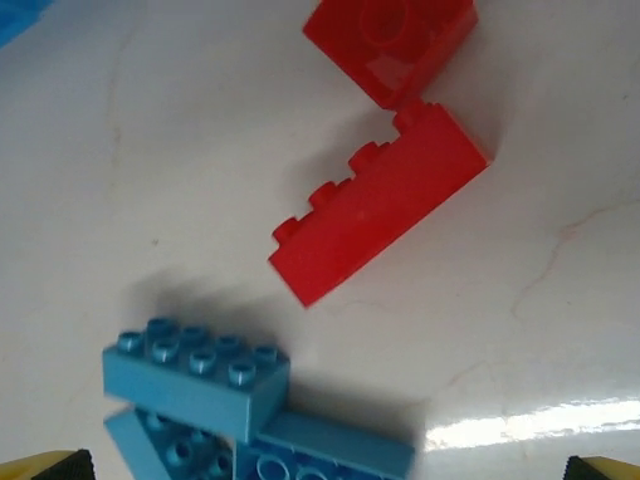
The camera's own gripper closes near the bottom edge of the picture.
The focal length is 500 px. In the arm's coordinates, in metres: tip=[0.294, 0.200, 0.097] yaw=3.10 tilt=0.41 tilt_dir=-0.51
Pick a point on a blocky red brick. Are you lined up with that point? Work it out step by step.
Blocky red brick: pixel (386, 44)
Where the gripper would land: (417, 337)
Error right in the picture ≈ -0.007 m
Error up in the picture ≈ 0.086 m
Picture right, in the arm's axes = (cos(yaw), sin(yaw)) = (cos(3.10), sin(3.10)) = (-0.999, 0.042)
Picture up, in the arm's axes = (-sin(yaw), cos(yaw)) = (-0.042, -0.999)
Move = error right * picture right + error up * picture up = -0.007 * (-0.999, 0.042) + 0.086 * (-0.042, -0.999) = (0.003, -0.086) m
Target = tip + move = (0.294, 0.200) + (0.003, -0.086) = (0.297, 0.114) m
Distance to move = sqrt(0.003^2 + (-0.086)^2) = 0.086 m
Lined up (within 0.02 m)? 0.086 >= 0.02, so no
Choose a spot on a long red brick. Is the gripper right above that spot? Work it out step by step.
Long red brick: pixel (377, 219)
Where the gripper would land: (417, 337)
Error right in the picture ≈ -0.006 m
Error up in the picture ≈ 0.043 m
Picture right, in the arm's axes = (cos(yaw), sin(yaw)) = (cos(3.10), sin(3.10)) = (-0.999, 0.042)
Picture up, in the arm's axes = (-sin(yaw), cos(yaw)) = (-0.042, -0.999)
Move = error right * picture right + error up * picture up = -0.006 * (-0.999, 0.042) + 0.043 * (-0.042, -0.999) = (0.004, -0.043) m
Target = tip + move = (0.294, 0.200) + (0.004, -0.043) = (0.298, 0.157) m
Distance to move = sqrt(0.004^2 + (-0.043)^2) = 0.043 m
Lined up (within 0.02 m)? 0.043 >= 0.02, so no
